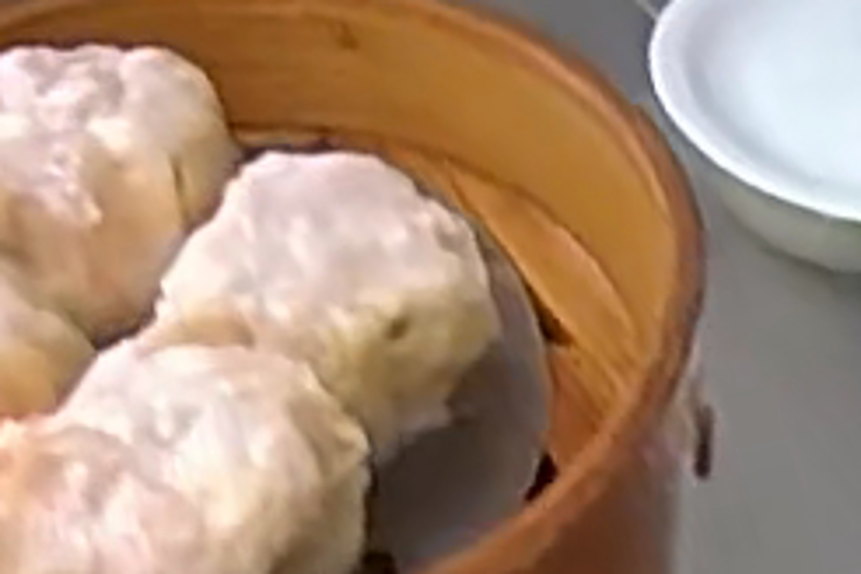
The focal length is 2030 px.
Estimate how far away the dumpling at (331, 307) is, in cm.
28.3
